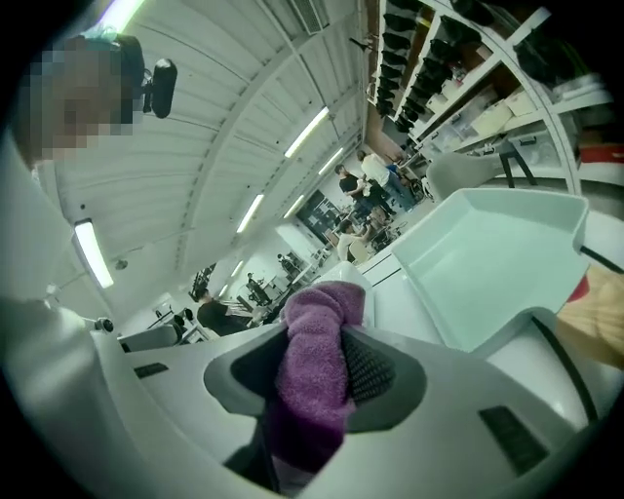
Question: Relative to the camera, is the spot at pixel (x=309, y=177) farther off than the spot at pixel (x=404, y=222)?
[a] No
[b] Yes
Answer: b

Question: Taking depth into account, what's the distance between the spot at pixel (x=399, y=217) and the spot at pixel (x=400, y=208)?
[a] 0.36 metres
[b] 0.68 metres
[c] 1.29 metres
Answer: b

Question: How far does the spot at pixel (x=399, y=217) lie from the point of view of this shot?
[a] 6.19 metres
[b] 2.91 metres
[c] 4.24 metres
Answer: b

